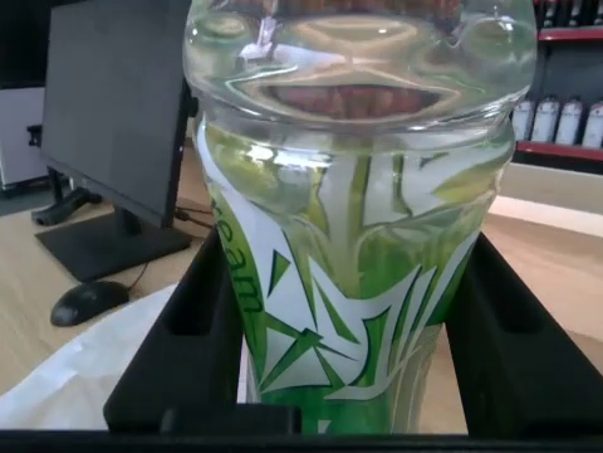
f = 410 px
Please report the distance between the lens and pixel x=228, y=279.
Pixel x=228, y=279 sits about 9.5 centimetres away.

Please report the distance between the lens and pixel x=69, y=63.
Pixel x=69, y=63 sits about 67.8 centimetres away.

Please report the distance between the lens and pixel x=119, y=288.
Pixel x=119, y=288 sits about 53.3 centimetres away.

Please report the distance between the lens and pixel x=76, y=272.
Pixel x=76, y=272 sits about 58.8 centimetres away.

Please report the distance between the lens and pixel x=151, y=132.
Pixel x=151, y=132 sits about 49.9 centimetres away.

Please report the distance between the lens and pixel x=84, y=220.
Pixel x=84, y=220 sits about 75.0 centimetres away.

